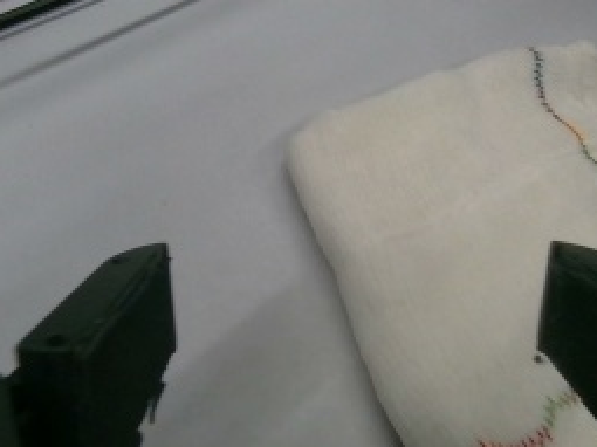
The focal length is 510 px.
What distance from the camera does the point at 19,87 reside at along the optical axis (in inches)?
6.94

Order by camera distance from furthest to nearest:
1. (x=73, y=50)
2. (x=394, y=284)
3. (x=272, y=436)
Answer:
1. (x=73, y=50)
2. (x=394, y=284)
3. (x=272, y=436)

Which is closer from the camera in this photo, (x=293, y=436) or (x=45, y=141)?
(x=293, y=436)

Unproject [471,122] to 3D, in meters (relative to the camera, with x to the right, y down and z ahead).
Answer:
(0.067, -0.039, 0.196)

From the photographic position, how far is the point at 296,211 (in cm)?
16.6

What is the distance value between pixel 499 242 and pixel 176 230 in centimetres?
10.6

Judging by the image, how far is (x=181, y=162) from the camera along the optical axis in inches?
6.67

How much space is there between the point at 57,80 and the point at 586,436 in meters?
0.20

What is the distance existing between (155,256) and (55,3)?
154 mm

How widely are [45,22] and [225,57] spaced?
0.07 meters

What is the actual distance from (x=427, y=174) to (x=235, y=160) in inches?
2.66

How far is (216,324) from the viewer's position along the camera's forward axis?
5.64 inches

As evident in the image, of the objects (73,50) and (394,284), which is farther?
(73,50)

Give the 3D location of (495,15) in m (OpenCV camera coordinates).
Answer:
(0.090, -0.095, 0.233)

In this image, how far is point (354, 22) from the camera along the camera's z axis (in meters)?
0.22

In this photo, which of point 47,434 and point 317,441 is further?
point 317,441

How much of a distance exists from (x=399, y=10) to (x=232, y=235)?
13.4cm

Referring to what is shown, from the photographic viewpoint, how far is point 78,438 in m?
0.06

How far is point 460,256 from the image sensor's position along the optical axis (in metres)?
0.17

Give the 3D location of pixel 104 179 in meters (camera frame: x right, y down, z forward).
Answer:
(-0.062, -0.014, 0.162)

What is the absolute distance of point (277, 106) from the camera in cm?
18.8

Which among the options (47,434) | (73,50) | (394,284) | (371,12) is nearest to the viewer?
(47,434)

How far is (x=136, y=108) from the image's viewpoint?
0.586ft
